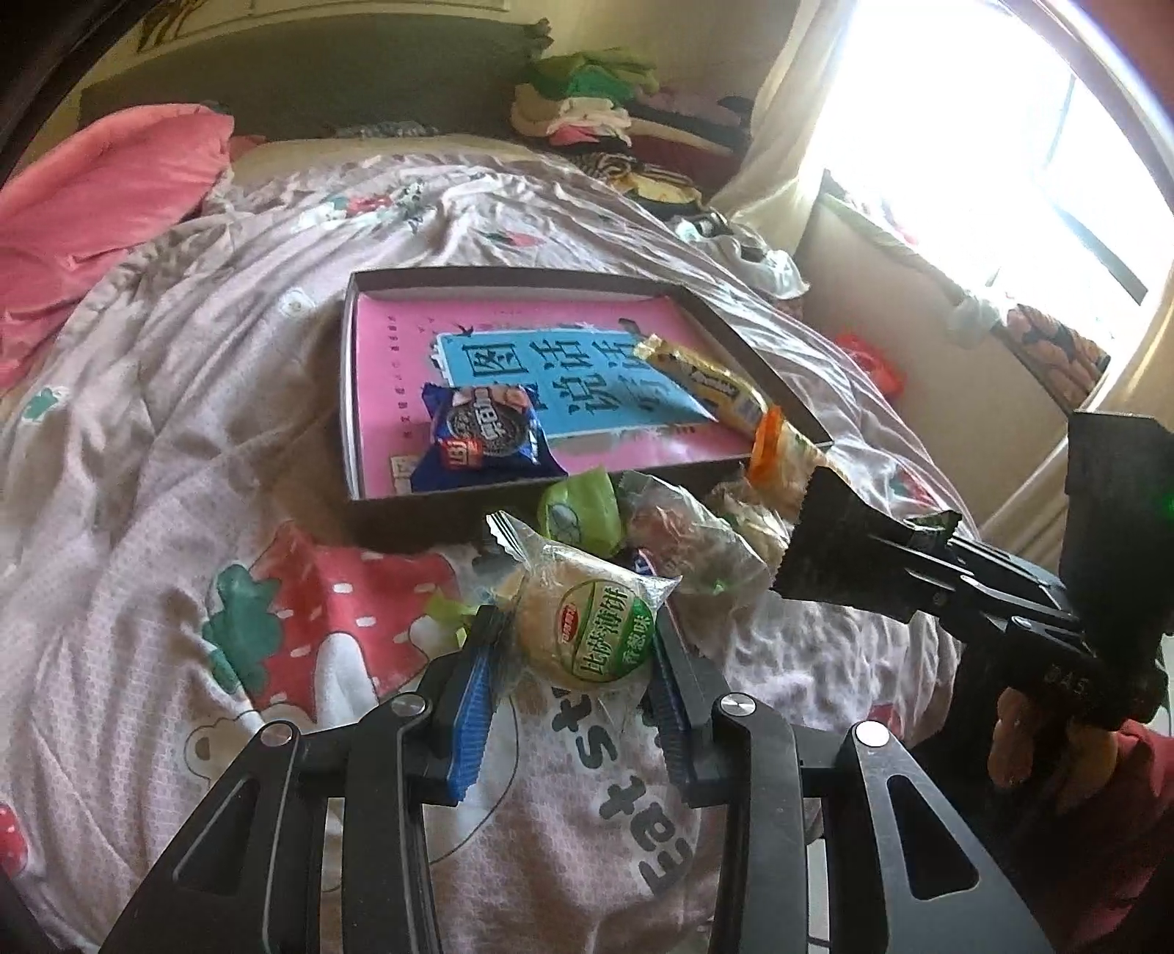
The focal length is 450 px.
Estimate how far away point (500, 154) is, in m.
0.81
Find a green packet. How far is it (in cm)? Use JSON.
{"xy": [577, 511], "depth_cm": 18.9}
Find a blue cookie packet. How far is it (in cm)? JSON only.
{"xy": [486, 432], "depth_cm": 21.0}
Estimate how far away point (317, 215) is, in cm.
39.6
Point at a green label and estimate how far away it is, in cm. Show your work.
Location: (605, 624)
Opposite edges: (604, 580), (604, 682)
Apparent size = 682 - 580 = 102 px
Real size ~ 2.5 cm
Depth = focal length * real size / apparent size = 450 * 2.5 / 102 = 11.0 cm
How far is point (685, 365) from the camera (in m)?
0.29
